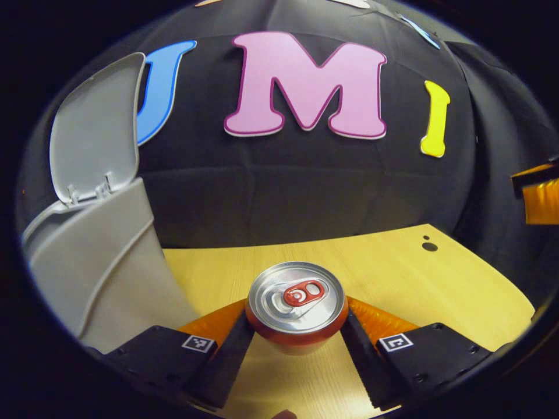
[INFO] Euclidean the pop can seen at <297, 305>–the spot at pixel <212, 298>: 31.9 cm.
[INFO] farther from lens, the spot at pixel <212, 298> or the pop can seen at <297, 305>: The spot at pixel <212, 298>.
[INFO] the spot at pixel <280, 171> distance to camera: 39.9 cm.
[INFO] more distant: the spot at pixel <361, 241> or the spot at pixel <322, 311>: The spot at pixel <361, 241>.
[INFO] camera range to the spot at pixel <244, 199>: 42.8 cm.
